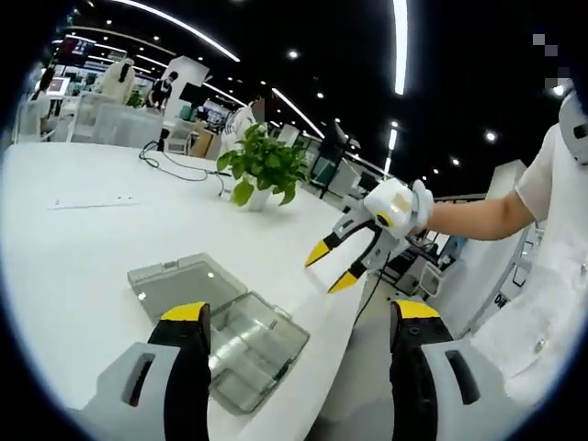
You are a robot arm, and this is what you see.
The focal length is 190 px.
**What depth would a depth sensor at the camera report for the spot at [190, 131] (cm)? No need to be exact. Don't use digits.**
two hundred thirty-nine centimetres

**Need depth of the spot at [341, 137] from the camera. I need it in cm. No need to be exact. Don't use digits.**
two hundred two centimetres

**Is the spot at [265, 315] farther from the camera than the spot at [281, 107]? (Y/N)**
N

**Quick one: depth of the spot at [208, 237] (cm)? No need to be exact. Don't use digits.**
forty-three centimetres

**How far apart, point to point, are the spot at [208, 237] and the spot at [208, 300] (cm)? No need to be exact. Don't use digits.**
twenty-two centimetres

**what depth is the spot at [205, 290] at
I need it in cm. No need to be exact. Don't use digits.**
twenty-five centimetres

